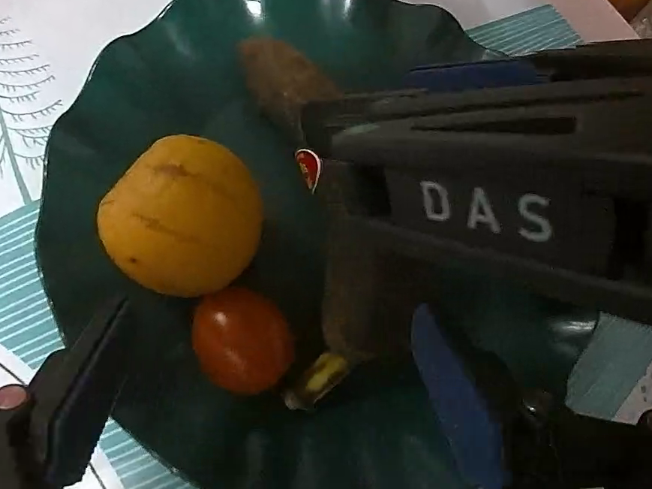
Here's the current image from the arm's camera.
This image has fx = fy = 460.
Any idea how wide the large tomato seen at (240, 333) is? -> Roughly 3.1 cm.
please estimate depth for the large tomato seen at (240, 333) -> Roughly 13.7 cm.
